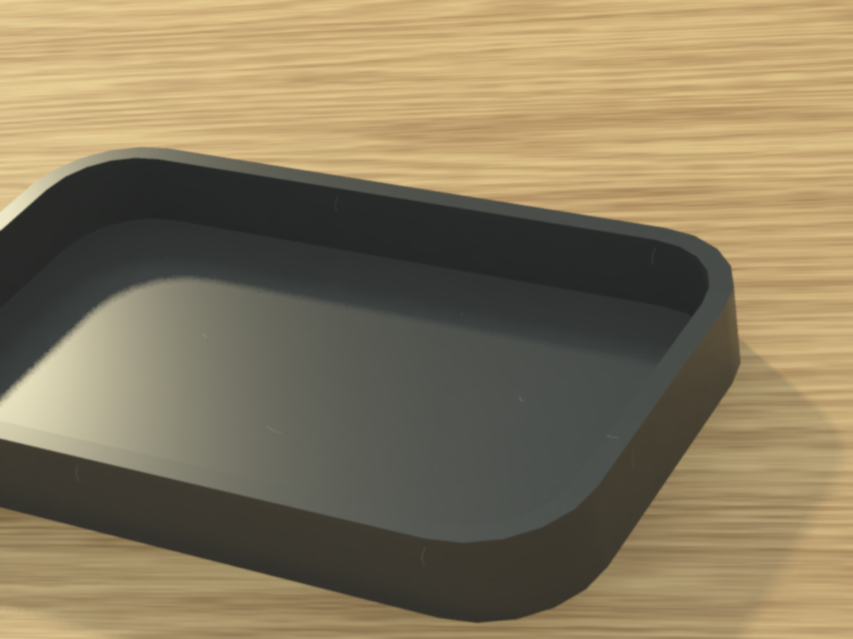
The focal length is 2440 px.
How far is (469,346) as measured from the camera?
68.3 centimetres

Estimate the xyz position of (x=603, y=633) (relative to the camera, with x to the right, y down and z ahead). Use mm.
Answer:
(42, 75, 582)

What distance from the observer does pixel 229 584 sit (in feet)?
2.02

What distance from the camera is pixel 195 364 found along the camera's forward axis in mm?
695

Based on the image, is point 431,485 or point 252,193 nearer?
point 431,485

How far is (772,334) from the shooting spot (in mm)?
672

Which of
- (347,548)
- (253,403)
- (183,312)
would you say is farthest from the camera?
(183,312)

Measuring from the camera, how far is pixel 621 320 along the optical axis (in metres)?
0.68

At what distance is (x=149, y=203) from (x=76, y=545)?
0.16m

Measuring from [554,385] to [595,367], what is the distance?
13 millimetres

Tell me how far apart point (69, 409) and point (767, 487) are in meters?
0.20

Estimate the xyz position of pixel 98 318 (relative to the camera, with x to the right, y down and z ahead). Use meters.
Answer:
(-0.097, 0.000, 0.723)

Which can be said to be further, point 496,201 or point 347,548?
point 496,201

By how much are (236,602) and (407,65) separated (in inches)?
10.84

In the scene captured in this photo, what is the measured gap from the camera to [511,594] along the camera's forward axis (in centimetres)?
58.6

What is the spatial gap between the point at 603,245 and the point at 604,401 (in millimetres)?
53

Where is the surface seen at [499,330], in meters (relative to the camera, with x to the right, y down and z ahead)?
(0.021, 0.003, 0.687)

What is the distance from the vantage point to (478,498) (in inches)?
24.65

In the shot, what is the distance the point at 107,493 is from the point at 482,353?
0.378 feet

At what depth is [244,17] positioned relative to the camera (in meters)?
0.88

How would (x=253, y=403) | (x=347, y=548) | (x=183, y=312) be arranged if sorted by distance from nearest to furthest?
(x=347, y=548) < (x=253, y=403) < (x=183, y=312)

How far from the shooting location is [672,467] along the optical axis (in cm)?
62.8

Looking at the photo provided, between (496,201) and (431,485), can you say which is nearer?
(431,485)
